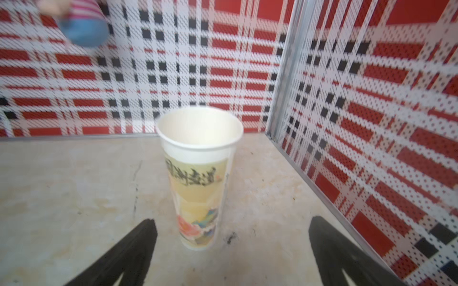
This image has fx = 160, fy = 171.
> Give the lateral move that would center the gripper on the cup at x=198, y=173. Roughly is fine.
Probably 3cm left.
> What forward advance puts the fingertips level with the cup at x=198, y=173? Roughly is fine.
6cm from the fingertips.
